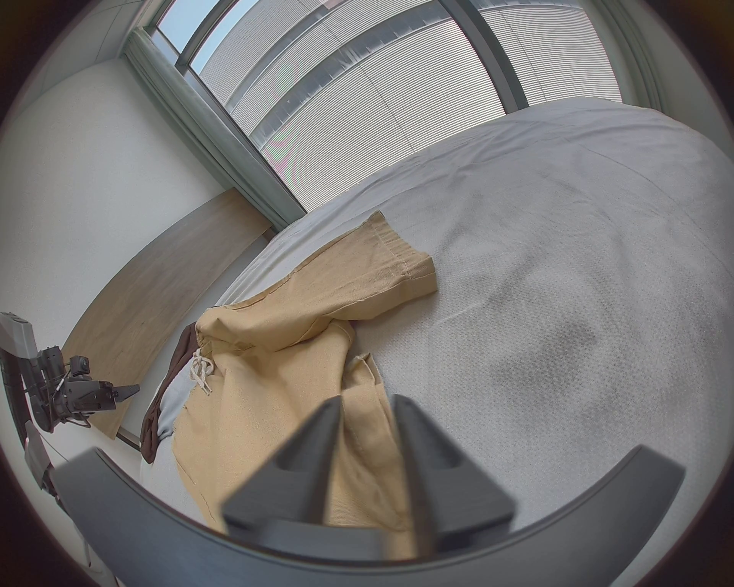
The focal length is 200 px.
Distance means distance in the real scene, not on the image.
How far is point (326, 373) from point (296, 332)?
5.8cm

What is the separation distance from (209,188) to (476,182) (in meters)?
1.548

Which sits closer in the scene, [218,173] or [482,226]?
[482,226]

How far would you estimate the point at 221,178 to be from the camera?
1049mm

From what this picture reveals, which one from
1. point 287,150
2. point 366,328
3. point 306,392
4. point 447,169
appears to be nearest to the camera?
point 306,392

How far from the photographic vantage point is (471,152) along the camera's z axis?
0.334 metres

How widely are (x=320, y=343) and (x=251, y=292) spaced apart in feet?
1.539

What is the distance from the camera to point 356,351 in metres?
0.143

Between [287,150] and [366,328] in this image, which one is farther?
[287,150]

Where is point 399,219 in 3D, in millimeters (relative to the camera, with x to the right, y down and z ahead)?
(48, -107, 272)

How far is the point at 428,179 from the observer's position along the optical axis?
34.0 cm

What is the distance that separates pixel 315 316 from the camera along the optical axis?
0.144 meters

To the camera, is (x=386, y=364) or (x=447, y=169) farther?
(x=447, y=169)

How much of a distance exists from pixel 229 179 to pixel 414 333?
152.3cm

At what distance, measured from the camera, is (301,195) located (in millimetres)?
1197

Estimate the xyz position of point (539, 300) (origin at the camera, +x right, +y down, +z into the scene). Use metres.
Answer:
(0.093, 0.003, 0.085)

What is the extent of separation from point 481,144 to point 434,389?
0.517 meters

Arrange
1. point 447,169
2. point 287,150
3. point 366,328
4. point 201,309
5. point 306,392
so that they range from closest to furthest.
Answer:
point 306,392, point 366,328, point 447,169, point 201,309, point 287,150

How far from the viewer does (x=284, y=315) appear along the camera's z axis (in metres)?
0.162

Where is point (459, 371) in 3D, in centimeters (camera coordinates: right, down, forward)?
(4.7, 3.9, 9.1)

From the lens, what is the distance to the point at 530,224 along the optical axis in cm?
12.3

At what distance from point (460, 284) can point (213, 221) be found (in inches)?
52.67

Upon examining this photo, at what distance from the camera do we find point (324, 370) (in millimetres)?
114
